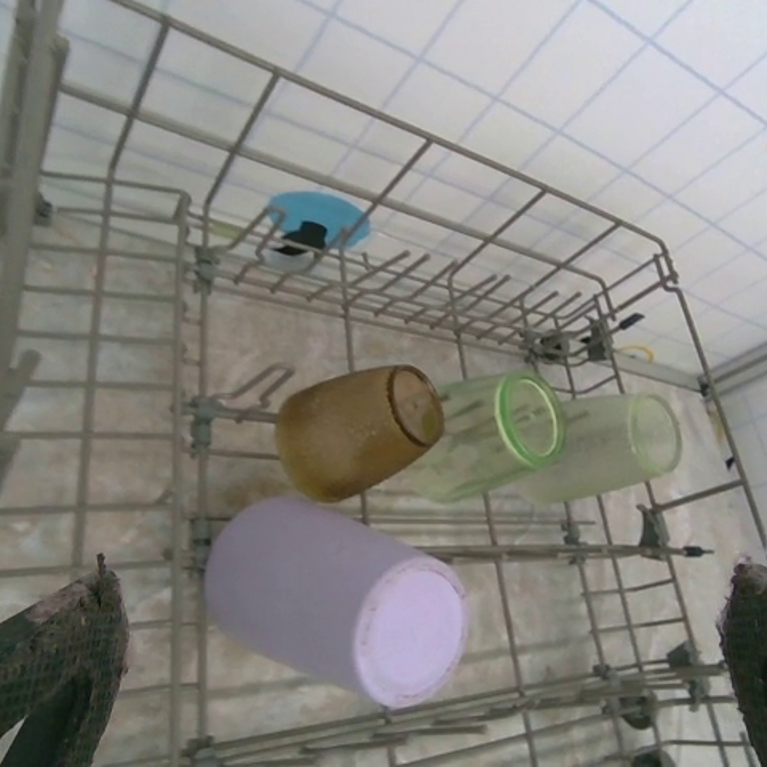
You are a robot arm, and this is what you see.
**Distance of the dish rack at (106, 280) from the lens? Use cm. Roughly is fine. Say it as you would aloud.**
Forty-two centimetres.

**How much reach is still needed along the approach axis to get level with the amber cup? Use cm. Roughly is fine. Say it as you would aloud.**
Twenty-two centimetres.

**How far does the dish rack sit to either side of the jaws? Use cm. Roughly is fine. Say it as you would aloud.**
Left: twenty-one centimetres.

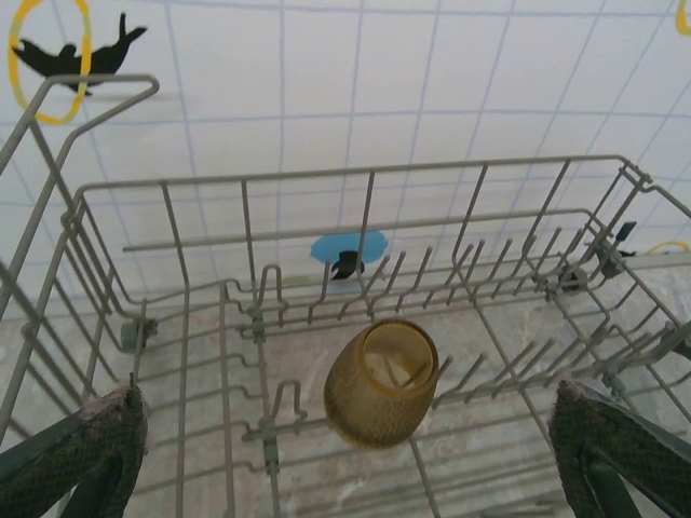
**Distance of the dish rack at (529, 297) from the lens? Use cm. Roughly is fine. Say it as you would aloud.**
Forty-eight centimetres.

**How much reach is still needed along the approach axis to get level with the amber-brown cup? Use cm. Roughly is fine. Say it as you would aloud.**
Eleven centimetres.

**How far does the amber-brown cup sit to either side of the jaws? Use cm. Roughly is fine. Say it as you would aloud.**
Right: two centimetres.

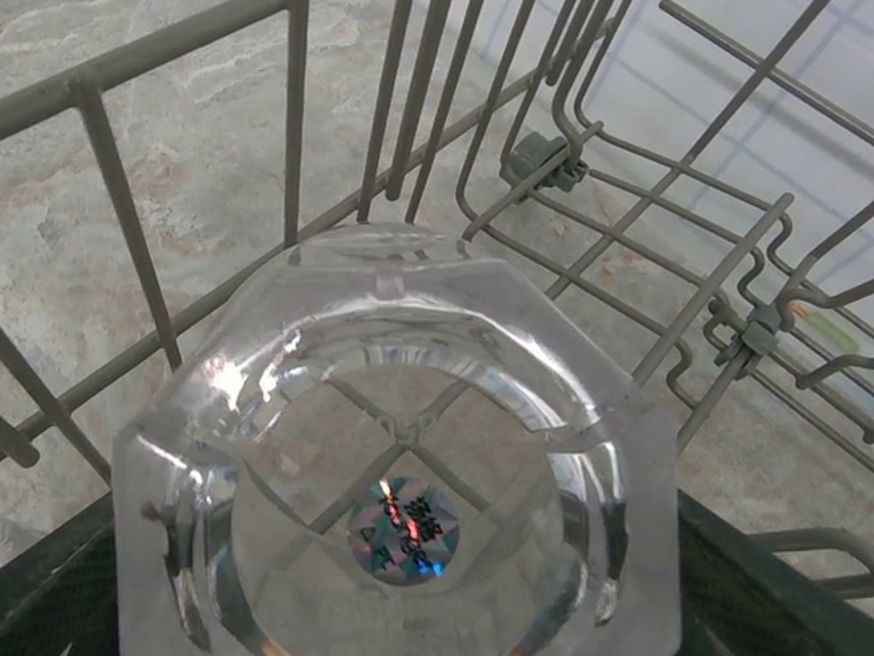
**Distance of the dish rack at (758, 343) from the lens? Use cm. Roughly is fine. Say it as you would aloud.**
Twenty-three centimetres.

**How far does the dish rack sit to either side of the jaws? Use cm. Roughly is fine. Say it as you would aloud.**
Right: thirteen centimetres.

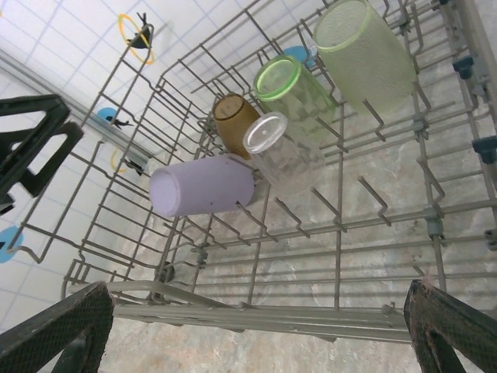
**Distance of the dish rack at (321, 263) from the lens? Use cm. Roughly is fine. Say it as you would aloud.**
Thirty-five centimetres.

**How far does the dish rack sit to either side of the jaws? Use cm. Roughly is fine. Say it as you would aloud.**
Right: eight centimetres.

